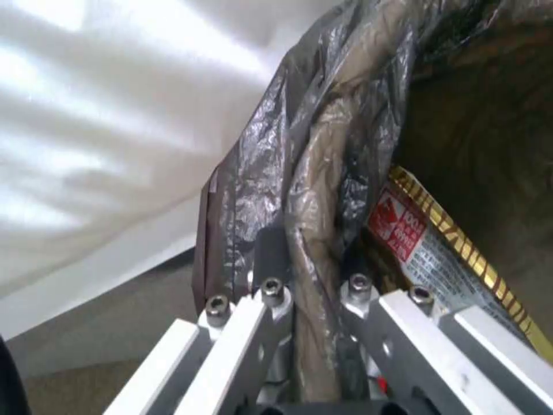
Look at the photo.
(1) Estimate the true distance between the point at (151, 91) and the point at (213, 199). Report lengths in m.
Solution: 0.064
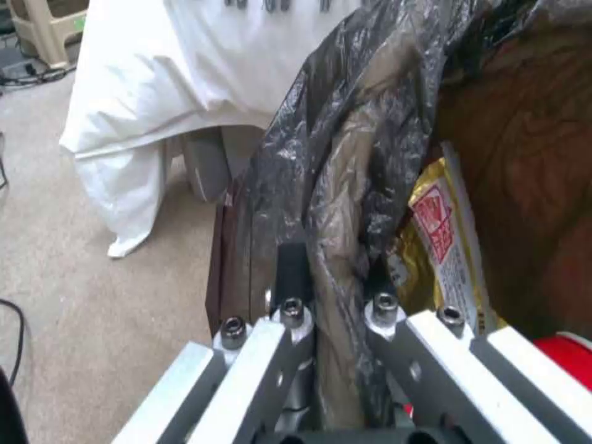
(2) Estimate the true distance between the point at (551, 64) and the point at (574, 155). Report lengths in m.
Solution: 0.051
